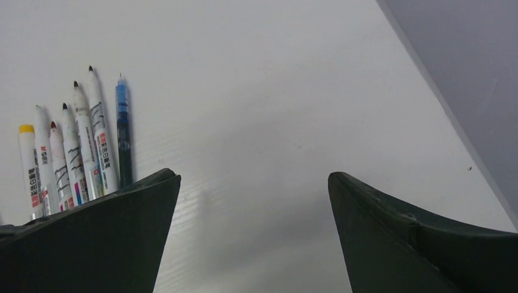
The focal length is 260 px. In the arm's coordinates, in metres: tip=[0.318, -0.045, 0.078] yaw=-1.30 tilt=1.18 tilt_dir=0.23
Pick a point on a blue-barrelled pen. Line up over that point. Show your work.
Blue-barrelled pen: at (124, 135)
Where the gripper would land: (246, 193)
Offset right in the picture ≈ -0.101 m
Offset up in the picture ≈ 0.045 m
Picture right, in the arm's axes = (cos(yaw), sin(yaw)) = (cos(-1.30), sin(-1.30)) = (0.267, -0.964)
Picture up, in the arm's axes = (-sin(yaw), cos(yaw)) = (0.964, 0.267)
Move = offset right × picture right + offset up × picture up = -0.101 × (0.267, -0.964) + 0.045 × (0.964, 0.267) = (0.016, 0.109) m
Goal = tip + move = (0.318, -0.045) + (0.016, 0.109) = (0.334, 0.064) m
Distance to move = √(0.016² + 0.109²) = 0.110 m
Lined up before the move (within 0.02 m)? 0.110 ≥ 0.02, so no
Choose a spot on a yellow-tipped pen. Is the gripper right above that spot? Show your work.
Yellow-tipped pen: at (26, 159)
Where the gripper would land: (246, 193)
Offset right in the picture ≈ -0.173 m
Offset up in the picture ≈ 0.023 m
Picture right, in the arm's axes = (cos(yaw), sin(yaw)) = (cos(-1.30), sin(-1.30)) = (0.267, -0.964)
Picture up, in the arm's axes = (-sin(yaw), cos(yaw)) = (0.964, 0.267)
Move = offset right × picture right + offset up × picture up = -0.173 × (0.267, -0.964) + 0.023 × (0.964, 0.267) = (-0.024, 0.173) m
Goal = tip + move = (0.318, -0.045) + (-0.024, 0.173) = (0.294, 0.128) m
Distance to move = √((-0.024)² + 0.173²) = 0.175 m
Lined up (within 0.02 m)? 0.175 ≥ 0.02, so no
